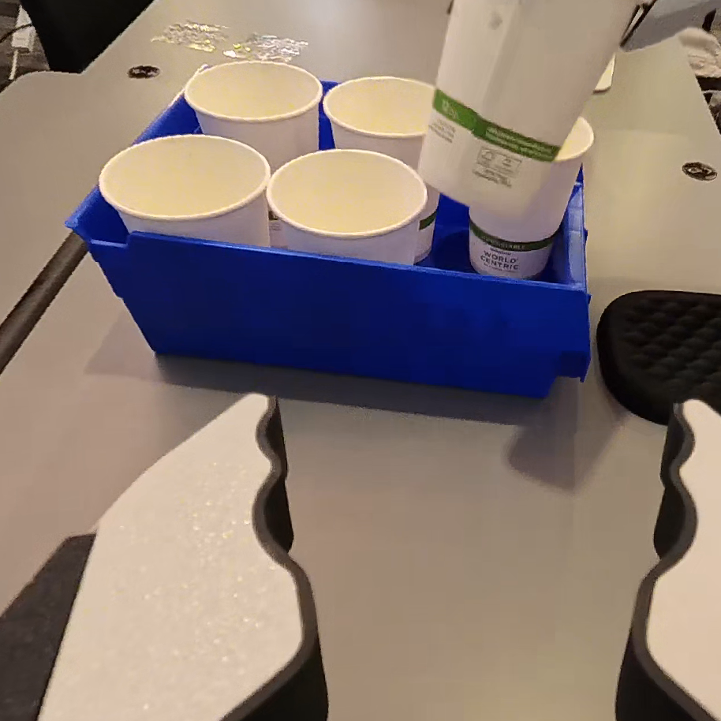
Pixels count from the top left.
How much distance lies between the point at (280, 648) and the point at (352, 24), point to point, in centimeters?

102.8 cm or so.

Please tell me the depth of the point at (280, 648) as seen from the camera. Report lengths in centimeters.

I'd estimate 7.2 cm.

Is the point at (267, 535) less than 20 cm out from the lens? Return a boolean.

true

